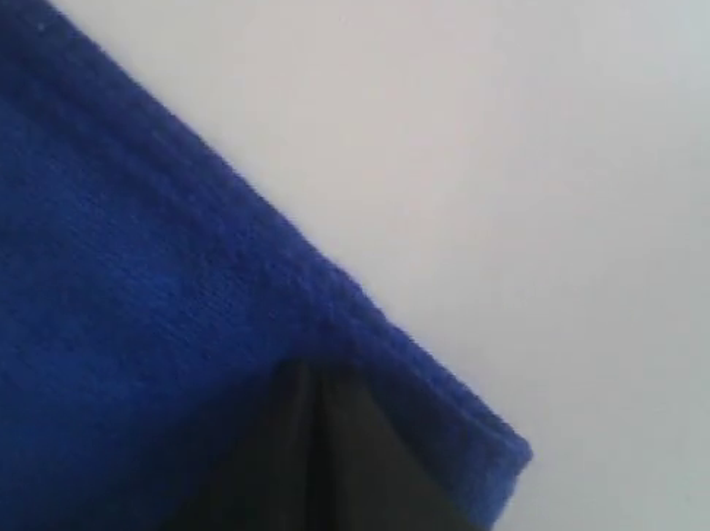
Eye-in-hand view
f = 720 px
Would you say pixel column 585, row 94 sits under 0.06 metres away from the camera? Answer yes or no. No.
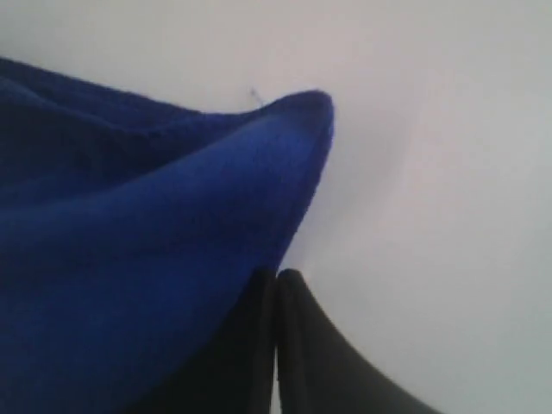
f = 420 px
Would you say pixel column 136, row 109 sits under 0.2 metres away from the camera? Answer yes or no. Yes.
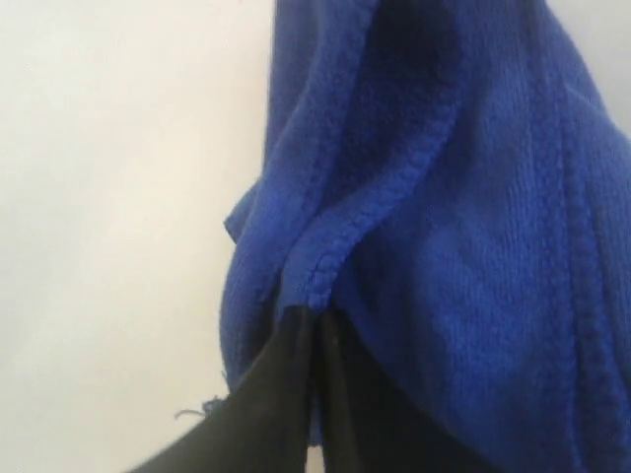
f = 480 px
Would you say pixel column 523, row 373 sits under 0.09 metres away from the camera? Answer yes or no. No.
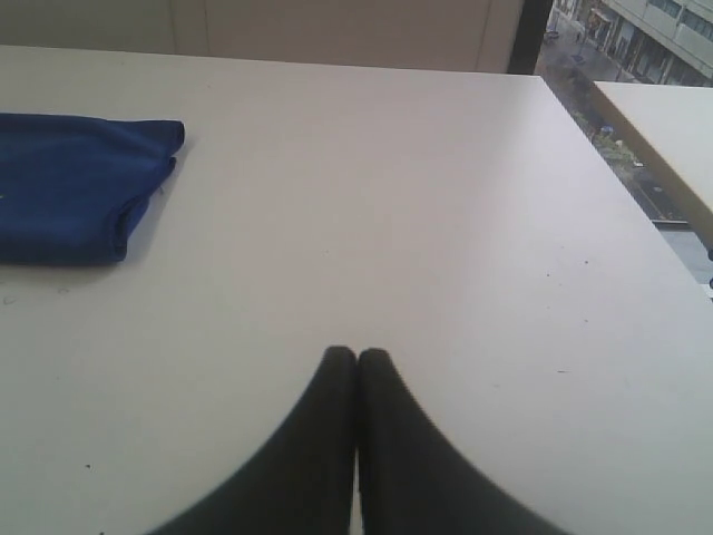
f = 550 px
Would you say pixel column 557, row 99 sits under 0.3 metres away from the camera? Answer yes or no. No.
